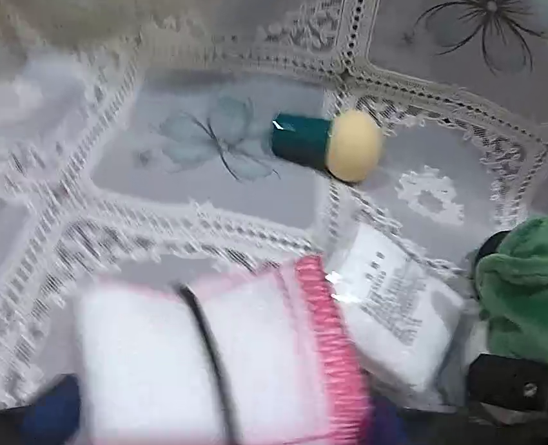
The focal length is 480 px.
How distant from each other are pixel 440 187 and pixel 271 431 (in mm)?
221

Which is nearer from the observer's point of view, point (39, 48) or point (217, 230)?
point (217, 230)

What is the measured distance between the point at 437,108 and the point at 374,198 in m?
0.067

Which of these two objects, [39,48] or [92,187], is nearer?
[92,187]

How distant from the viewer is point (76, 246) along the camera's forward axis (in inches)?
7.54

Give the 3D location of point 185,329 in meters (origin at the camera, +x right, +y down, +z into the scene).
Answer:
(-0.023, 0.028, 0.120)

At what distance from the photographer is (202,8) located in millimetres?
250

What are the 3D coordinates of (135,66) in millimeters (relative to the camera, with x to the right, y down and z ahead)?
(-83, -99, 279)

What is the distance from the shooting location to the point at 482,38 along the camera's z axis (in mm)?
222

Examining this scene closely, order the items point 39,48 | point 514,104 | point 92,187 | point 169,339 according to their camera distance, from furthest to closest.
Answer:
point 39,48, point 514,104, point 92,187, point 169,339

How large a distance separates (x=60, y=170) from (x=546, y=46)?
25.6 cm

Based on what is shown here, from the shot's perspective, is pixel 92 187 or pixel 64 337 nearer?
pixel 64 337

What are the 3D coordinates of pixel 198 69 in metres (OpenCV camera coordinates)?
(-0.043, -0.092, 0.275)

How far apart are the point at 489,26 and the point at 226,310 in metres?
0.198

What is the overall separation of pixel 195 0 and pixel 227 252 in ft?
0.475

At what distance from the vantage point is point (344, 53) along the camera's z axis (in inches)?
10.05

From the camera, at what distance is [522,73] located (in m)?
0.226

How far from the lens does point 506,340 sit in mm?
169

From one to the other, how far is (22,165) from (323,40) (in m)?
0.171

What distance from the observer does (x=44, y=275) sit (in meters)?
0.178

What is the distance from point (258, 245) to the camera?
0.719ft

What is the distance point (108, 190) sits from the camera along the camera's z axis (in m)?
0.217

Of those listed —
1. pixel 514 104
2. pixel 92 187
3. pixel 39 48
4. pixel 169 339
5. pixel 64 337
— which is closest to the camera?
pixel 169 339
